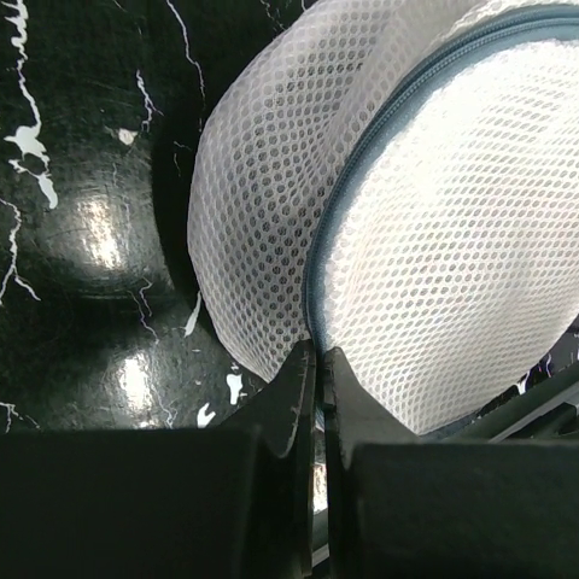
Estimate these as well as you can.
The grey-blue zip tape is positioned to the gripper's right.
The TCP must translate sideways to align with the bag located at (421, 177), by 2.8 centimeters to the right.
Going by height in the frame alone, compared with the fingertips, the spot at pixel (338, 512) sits lower.
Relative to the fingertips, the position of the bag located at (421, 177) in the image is higher.
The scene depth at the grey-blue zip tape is 12.1 centimeters.
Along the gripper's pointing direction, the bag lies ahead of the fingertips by 3.1 centimeters.
